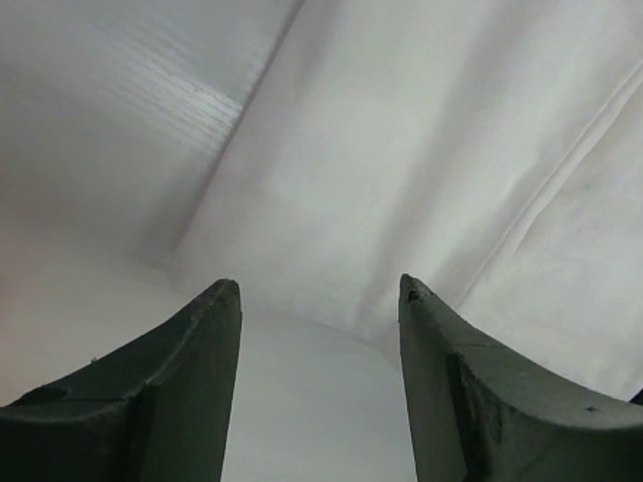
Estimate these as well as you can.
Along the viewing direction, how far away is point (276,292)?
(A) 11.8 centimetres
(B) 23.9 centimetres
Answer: (B) 23.9 centimetres
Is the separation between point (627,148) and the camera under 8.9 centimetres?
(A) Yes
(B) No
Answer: (B) No
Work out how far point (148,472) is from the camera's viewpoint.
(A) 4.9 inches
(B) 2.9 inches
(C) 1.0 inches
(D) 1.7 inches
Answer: (B) 2.9 inches
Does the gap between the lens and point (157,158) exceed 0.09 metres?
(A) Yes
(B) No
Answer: (A) Yes
